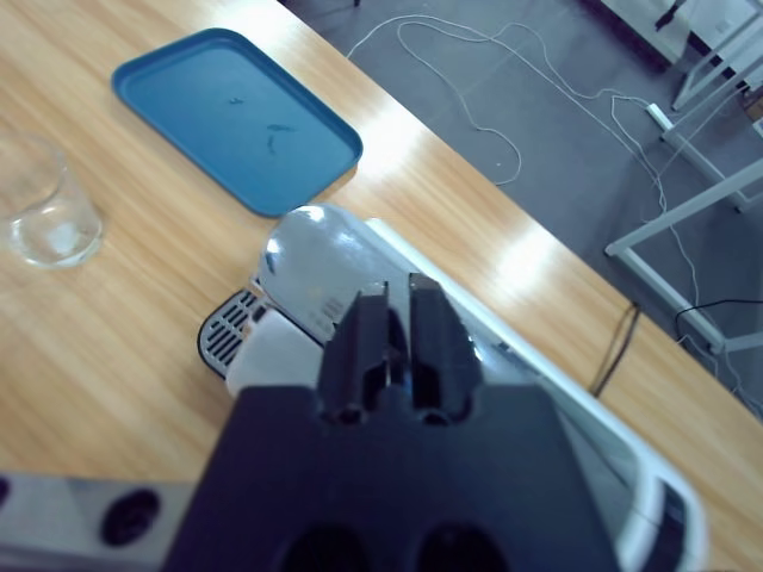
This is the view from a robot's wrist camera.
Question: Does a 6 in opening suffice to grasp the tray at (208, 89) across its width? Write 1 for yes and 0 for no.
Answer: 0

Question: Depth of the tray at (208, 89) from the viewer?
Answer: 0.394 m

